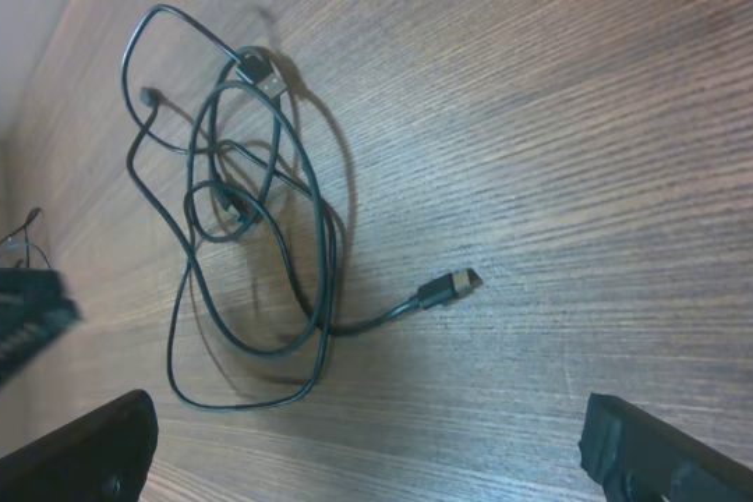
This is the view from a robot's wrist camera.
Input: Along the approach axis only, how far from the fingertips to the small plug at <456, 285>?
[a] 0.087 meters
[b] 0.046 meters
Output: [a] 0.087 meters
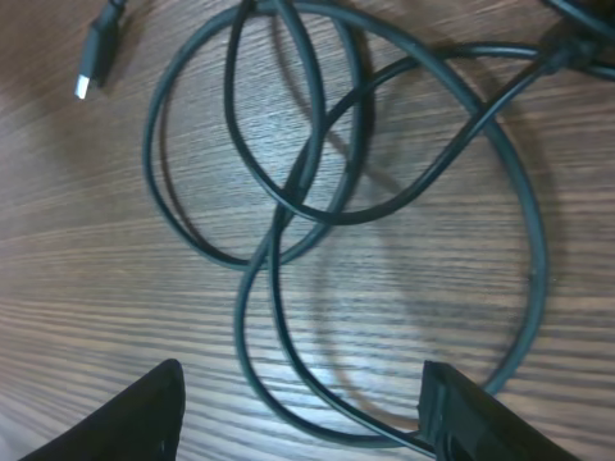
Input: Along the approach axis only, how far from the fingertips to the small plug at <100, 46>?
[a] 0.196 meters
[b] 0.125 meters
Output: [b] 0.125 meters
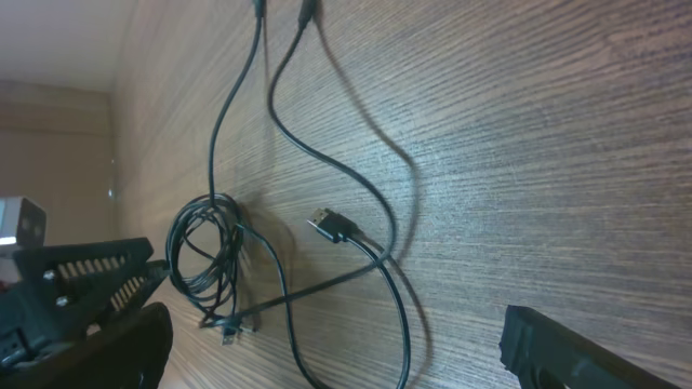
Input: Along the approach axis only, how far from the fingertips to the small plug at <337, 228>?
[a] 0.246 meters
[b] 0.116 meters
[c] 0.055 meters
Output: [b] 0.116 meters
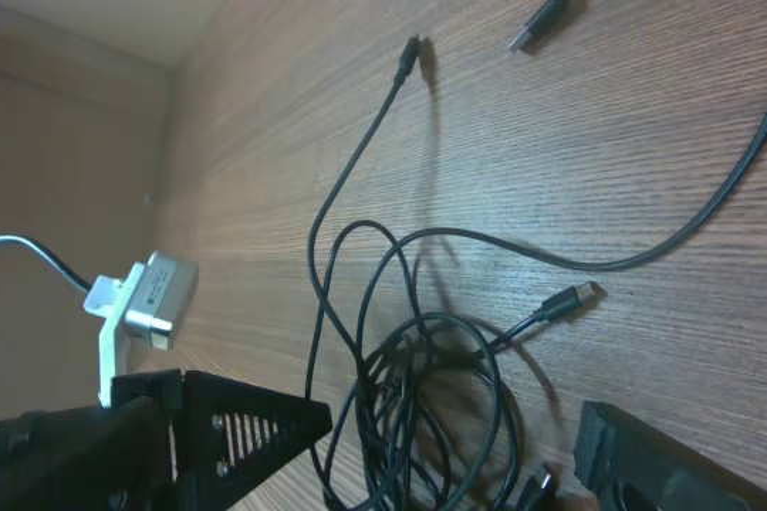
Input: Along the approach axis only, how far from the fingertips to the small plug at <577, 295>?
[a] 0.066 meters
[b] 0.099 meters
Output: [b] 0.099 meters
